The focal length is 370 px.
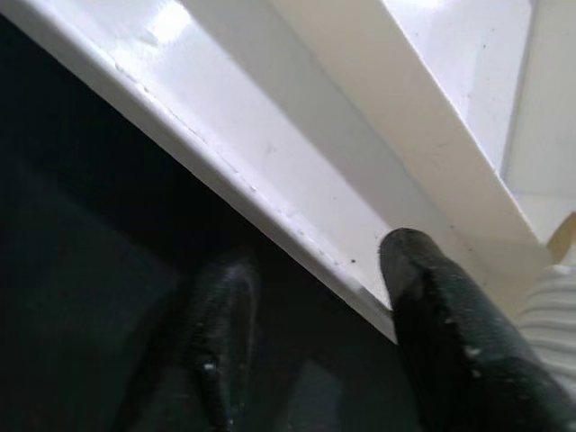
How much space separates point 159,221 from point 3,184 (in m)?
0.035

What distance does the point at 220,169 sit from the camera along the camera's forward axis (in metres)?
0.093

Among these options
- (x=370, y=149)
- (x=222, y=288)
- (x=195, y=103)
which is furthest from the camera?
(x=370, y=149)

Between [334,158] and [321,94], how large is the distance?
2.3 cm

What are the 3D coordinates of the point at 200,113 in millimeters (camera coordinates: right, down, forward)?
(-26, -29, 107)

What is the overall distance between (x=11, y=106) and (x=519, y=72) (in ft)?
0.742

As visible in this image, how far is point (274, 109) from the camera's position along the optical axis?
4.78 inches

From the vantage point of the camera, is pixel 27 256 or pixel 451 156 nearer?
pixel 27 256

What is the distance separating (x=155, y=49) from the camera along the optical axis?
10.0 cm

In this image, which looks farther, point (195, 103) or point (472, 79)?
point (472, 79)

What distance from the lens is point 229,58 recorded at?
0.111 meters

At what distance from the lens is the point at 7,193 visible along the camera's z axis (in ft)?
0.273

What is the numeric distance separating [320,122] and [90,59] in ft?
0.254

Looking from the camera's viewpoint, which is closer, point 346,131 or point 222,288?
point 222,288

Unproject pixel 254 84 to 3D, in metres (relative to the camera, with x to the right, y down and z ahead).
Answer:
(-0.011, -0.041, 0.117)

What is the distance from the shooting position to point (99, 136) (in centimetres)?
9.0

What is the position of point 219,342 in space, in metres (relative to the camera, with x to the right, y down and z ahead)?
(-0.012, 0.023, 0.064)

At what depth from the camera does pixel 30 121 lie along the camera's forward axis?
83 mm

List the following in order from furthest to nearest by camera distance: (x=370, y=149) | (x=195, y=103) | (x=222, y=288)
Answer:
(x=370, y=149) → (x=195, y=103) → (x=222, y=288)

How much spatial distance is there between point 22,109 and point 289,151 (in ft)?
0.244

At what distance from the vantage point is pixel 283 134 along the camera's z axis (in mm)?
124

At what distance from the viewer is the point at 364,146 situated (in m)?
0.142
